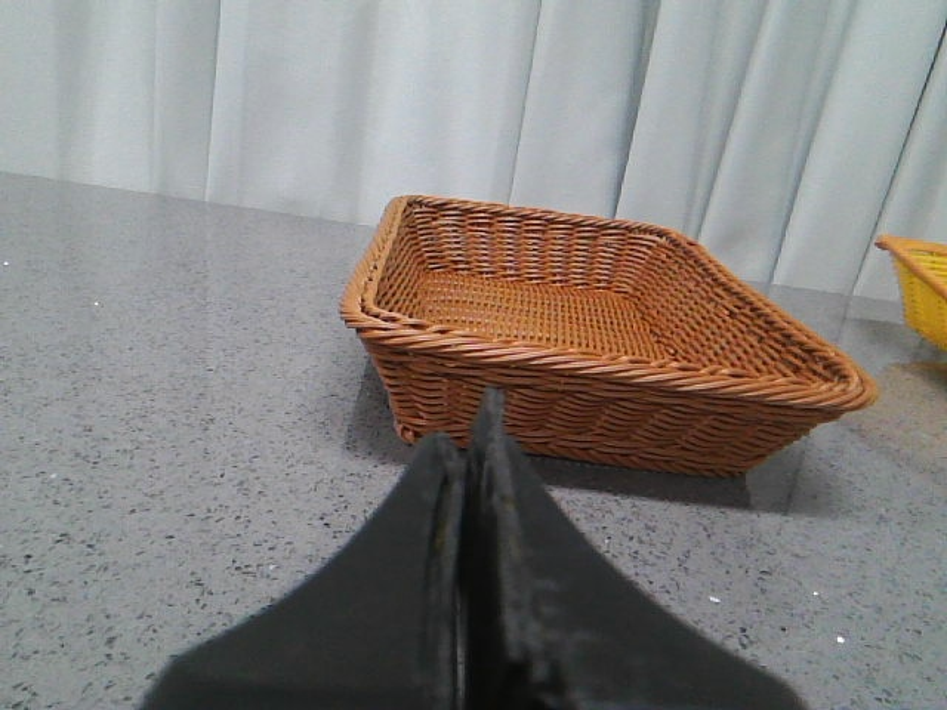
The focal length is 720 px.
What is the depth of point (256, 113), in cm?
73.7
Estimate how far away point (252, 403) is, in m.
0.360
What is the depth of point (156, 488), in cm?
28.3
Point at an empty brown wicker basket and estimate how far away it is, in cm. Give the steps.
Location: (591, 386)
Endpoints: (341, 310), (860, 369)
Span in the image = √((860 − 341)² + (369 − 310)²) = 522 px
Actual span ≈ 23.8 cm
Depth = focal length × actual span / span in the image = 720 × 23.8 / 522 = 32.8 cm
